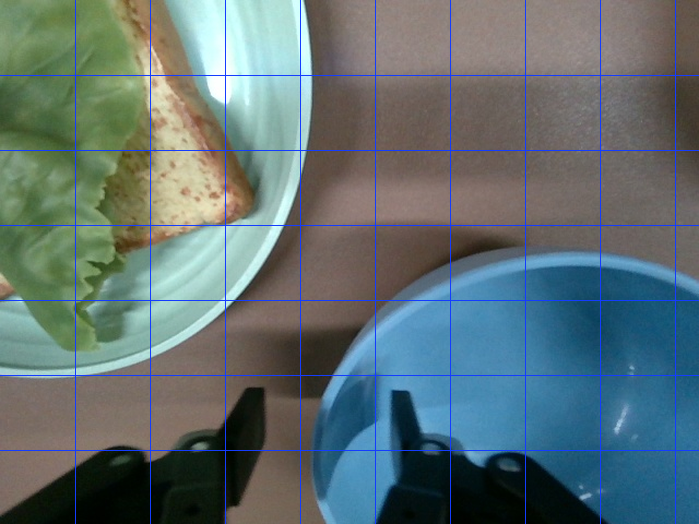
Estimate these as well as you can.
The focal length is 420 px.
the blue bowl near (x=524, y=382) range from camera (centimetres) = 17
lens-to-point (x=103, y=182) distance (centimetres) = 11
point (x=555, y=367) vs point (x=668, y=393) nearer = point (x=668, y=393)
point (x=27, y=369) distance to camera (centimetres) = 15
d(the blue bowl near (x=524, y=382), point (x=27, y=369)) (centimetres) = 19
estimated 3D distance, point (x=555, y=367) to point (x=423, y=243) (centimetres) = 7
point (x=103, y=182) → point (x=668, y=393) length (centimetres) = 19
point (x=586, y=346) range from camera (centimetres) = 16
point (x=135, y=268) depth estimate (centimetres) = 16
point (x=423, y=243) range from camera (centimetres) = 16
